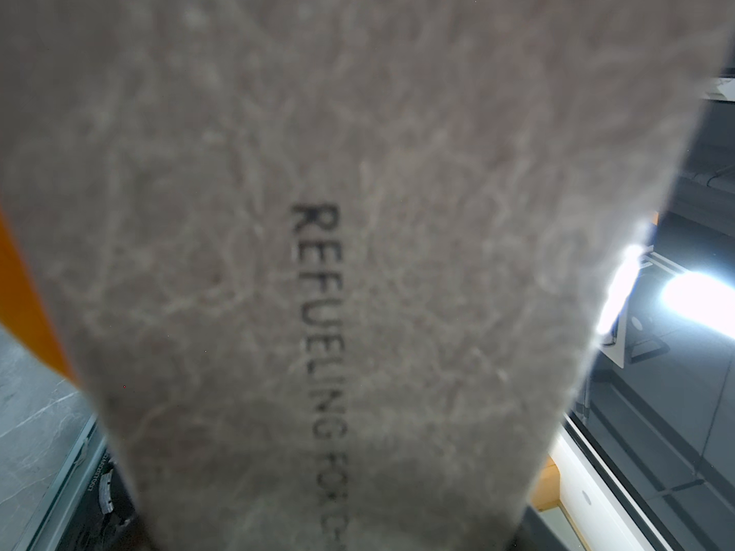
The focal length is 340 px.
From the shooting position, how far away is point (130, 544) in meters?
0.069

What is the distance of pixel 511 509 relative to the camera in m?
0.072

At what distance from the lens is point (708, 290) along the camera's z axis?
0.650 metres

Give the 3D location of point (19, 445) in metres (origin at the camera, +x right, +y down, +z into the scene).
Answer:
(-0.313, 0.143, 0.287)

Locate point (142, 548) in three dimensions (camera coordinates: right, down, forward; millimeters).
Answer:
(-48, 55, 71)

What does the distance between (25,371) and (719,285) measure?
985 millimetres

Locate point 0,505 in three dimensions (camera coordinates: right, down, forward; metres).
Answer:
(-0.301, 0.177, 0.262)

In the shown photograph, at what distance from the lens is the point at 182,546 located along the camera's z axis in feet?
0.232

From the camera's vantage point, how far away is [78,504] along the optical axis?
323mm

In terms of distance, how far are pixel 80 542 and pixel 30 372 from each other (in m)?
0.160

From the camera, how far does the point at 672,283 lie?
702 mm

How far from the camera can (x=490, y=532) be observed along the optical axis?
0.247 ft

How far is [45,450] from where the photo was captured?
308mm

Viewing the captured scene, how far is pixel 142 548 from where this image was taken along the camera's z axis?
7.1 centimetres
